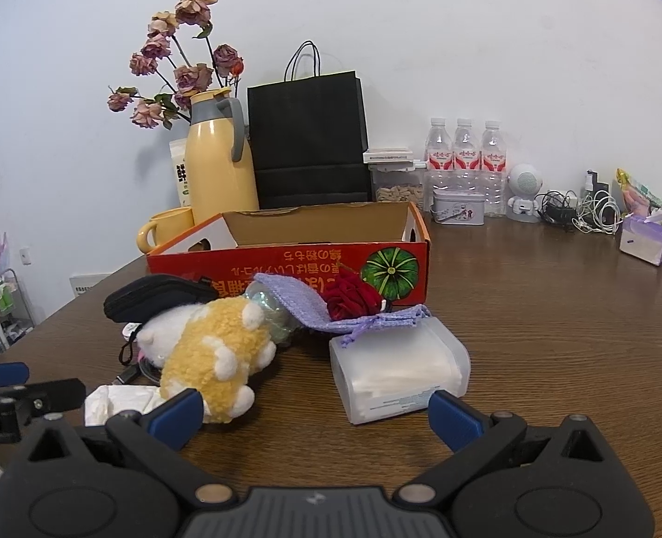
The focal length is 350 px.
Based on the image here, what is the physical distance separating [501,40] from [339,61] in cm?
39.9

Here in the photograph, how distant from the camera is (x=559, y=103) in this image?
639 millimetres

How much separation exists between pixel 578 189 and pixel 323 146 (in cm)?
64.1

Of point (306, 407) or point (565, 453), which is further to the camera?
point (306, 407)

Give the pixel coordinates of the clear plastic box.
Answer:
[398,375]

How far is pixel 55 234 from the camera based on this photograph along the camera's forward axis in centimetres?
110.3

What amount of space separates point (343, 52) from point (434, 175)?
1.209ft

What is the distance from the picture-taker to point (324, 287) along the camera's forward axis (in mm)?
365

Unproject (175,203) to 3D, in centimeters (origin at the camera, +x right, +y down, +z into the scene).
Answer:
(-45.9, -20.6, 94.8)

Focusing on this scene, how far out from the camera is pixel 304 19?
2.285 feet

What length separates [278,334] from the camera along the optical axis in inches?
11.06

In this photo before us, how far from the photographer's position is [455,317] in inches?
13.18

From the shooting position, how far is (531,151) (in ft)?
2.31

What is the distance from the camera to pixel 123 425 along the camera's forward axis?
0.07 metres

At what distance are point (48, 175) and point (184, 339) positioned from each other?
54.22 inches

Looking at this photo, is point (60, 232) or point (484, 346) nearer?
point (484, 346)

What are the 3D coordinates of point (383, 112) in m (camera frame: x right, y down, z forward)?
(0.124, -0.373, 0.756)

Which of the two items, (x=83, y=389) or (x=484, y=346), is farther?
(x=484, y=346)
